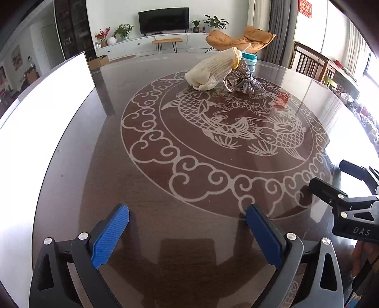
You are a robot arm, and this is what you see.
the cream knit glove at pixel (212, 71) camera depth: 7 in
the surface at (236, 101) camera depth: 8 in
nearest to cam (the surface at (254, 57)|the surface at (170, 48)): the surface at (254, 57)
